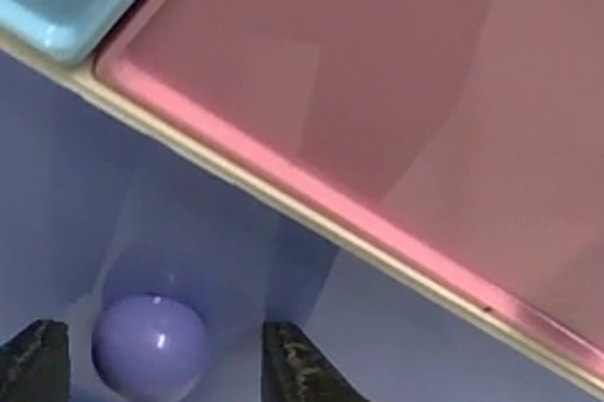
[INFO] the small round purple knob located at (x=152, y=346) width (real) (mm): 19
